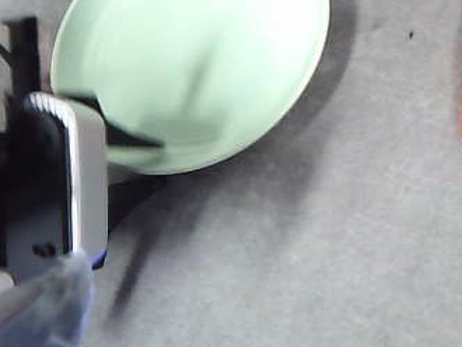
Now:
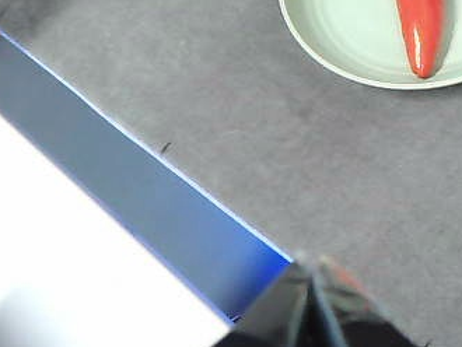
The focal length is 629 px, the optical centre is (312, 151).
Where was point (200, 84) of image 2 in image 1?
hidden
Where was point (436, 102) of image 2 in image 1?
[224, 177]
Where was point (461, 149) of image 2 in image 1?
[253, 217]
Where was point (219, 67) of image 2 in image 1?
hidden
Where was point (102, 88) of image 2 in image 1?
out of view
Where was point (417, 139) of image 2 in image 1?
[213, 217]
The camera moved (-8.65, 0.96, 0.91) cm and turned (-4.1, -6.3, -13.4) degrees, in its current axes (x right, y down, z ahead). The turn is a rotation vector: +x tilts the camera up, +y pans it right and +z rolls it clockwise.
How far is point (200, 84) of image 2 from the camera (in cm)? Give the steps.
Match in image 1: hidden, so can't triangulate
Estimated depth ≈ 44.4 cm
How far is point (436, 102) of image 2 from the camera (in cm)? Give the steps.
Match in image 1: (224, 177)
Lens distortion: small
Corrected for the turn = (224, 177) rotated by (4.1, 6.3, 13.4) degrees = (295, 119)
Parallax in x = 295 − 436 = -141 px
Pixels from centre = 295 − 312 = -17 px
Depth = (focal length × move right − pixels from centre × move ahead) / parallax = (629 × (-8.65) − (-17) × 0.91) / (-141) = (-5440.85 − (-15.47)) / (-141) = -5425.38 / (-141) = 38.5 cm
